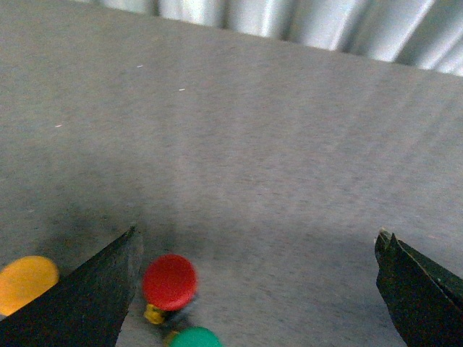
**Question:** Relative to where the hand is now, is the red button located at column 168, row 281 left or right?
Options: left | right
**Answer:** left

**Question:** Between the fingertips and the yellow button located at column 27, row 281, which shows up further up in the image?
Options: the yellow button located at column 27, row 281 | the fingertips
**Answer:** the fingertips

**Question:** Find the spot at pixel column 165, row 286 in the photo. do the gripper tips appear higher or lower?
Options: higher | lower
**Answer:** higher

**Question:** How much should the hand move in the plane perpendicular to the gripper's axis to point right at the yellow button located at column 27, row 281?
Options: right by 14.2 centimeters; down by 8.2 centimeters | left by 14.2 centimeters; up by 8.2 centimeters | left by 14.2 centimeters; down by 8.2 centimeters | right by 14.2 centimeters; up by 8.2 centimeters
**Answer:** left by 14.2 centimeters; down by 8.2 centimeters

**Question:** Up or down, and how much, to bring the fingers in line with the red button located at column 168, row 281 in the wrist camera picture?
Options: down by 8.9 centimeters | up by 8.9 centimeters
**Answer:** down by 8.9 centimeters

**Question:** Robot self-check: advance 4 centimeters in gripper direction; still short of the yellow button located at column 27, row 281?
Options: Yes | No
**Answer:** Yes

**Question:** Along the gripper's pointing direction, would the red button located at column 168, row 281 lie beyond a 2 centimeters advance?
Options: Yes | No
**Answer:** Yes

